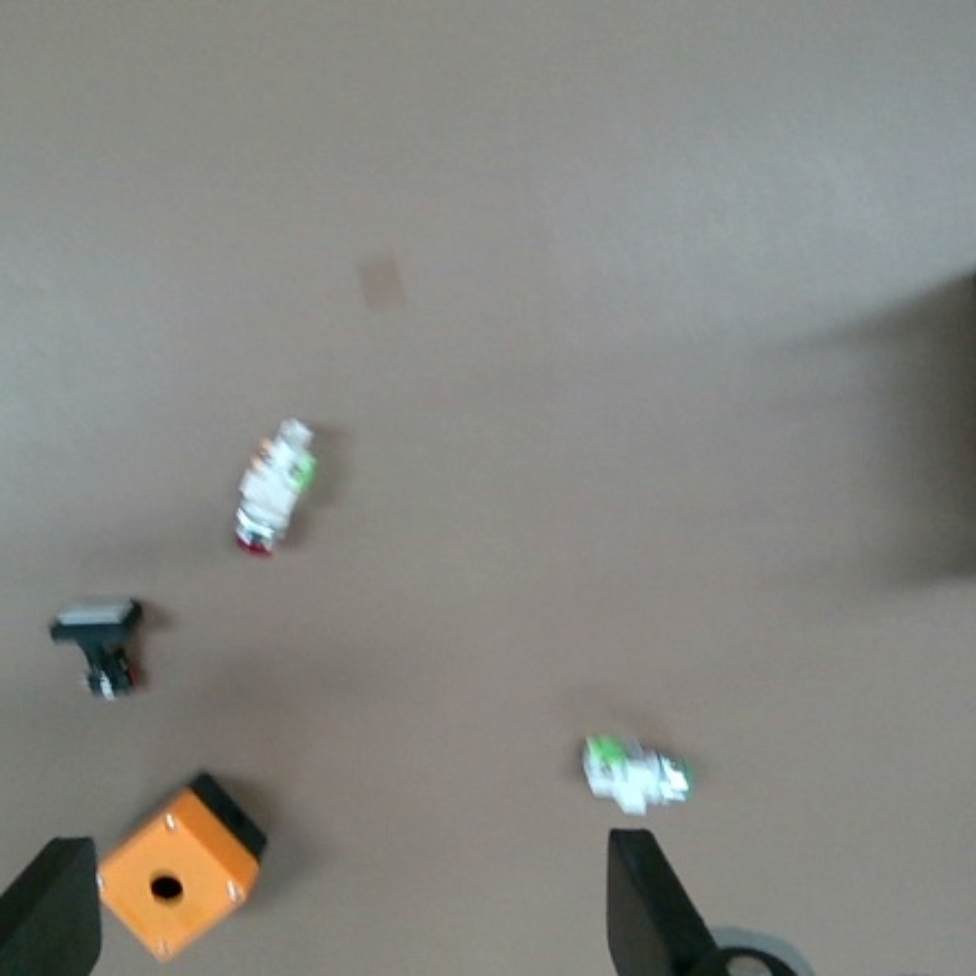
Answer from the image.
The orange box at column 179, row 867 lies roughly 0.415 meters from the fingertips.
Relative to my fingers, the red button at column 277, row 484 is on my left.
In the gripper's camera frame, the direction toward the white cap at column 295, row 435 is up.
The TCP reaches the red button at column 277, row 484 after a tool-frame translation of 0.070 meters to the left, 0.056 meters up and 0.354 meters forward.
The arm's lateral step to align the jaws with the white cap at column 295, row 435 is 0.061 meters to the left.
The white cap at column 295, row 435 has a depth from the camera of 0.523 meters.
